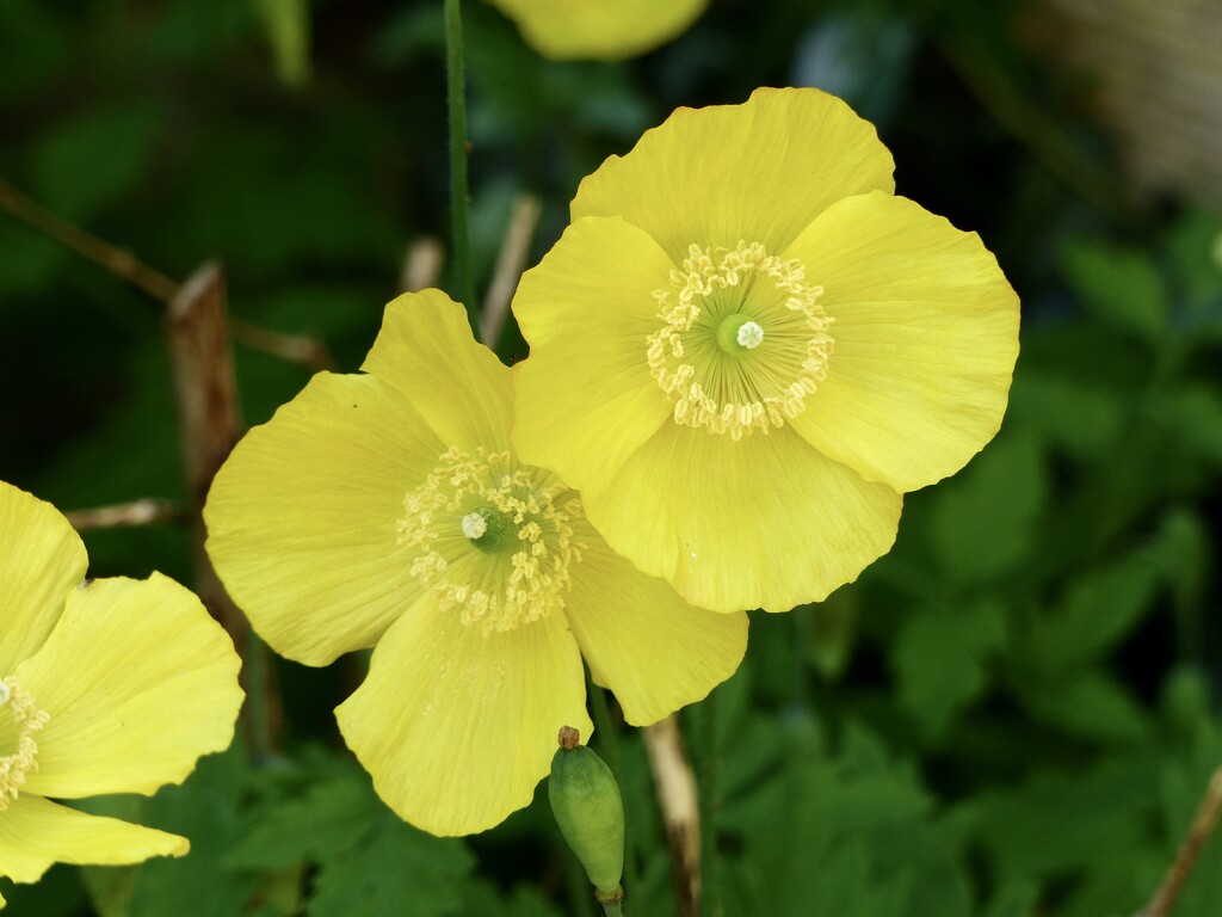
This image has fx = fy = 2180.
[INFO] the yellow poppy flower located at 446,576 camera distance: 272 millimetres
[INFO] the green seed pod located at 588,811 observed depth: 242 millimetres
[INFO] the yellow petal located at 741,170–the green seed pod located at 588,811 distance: 77 millimetres
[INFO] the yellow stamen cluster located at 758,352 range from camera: 275 millimetres
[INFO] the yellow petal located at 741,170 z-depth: 257 millimetres
